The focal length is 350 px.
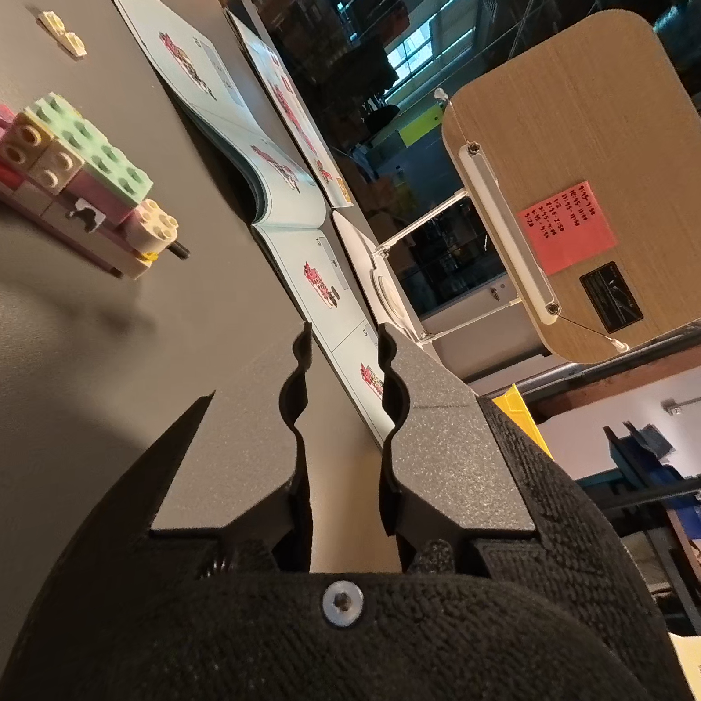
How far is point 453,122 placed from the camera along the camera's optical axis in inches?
15.94

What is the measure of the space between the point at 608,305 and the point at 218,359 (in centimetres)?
41.2

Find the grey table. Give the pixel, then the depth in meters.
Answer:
(62, 370), 0.103 meters

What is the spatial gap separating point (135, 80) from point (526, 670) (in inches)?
11.20

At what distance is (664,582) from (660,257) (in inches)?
115.92

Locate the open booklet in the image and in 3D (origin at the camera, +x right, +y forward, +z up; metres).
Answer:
(312, 265), at (-0.032, 0.299, 0.071)

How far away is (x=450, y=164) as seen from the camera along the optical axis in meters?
4.341

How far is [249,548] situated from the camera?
59mm

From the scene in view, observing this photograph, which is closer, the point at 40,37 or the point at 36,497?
the point at 36,497

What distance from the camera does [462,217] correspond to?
14.172 ft

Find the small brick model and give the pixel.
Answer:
(62, 178)

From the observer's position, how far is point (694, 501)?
1.635 m

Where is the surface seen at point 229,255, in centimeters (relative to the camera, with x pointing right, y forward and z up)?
(-7.0, 20.5, 5.4)

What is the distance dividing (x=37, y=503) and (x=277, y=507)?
0.066 m

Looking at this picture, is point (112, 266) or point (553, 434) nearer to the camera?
point (112, 266)

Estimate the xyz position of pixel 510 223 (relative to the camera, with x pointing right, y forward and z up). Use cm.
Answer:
(16.9, 38.2, 13.4)

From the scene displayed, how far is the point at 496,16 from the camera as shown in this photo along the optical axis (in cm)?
459.8

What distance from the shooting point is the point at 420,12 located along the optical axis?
4656mm

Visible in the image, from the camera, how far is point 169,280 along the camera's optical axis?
0.156 m

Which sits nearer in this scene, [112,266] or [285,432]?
[285,432]
